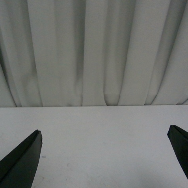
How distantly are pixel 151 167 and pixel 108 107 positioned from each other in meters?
0.250

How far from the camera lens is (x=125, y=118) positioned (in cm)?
52.3

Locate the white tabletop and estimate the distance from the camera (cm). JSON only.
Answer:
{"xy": [105, 118], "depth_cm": 52.2}

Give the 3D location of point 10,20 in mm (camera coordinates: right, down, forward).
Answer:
(-214, -188, 389)

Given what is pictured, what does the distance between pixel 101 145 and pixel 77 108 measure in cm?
18.3

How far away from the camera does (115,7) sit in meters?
0.391

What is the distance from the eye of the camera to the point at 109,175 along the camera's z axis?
0.348 metres

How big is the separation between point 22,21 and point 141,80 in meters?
0.378

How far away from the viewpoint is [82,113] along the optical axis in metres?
0.538

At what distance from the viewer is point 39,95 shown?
53.1 cm

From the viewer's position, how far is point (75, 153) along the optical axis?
392 millimetres

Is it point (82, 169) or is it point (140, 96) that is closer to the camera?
point (82, 169)

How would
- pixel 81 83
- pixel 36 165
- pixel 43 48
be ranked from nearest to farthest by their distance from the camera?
pixel 36 165
pixel 43 48
pixel 81 83

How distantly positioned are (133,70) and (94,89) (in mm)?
135

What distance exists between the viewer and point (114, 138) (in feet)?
1.460

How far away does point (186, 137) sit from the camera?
0.281ft

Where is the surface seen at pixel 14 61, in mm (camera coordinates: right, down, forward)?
(-232, -95, 444)

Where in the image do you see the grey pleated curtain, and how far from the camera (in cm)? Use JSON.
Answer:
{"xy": [89, 50], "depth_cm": 43.1}

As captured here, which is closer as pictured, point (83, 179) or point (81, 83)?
point (83, 179)
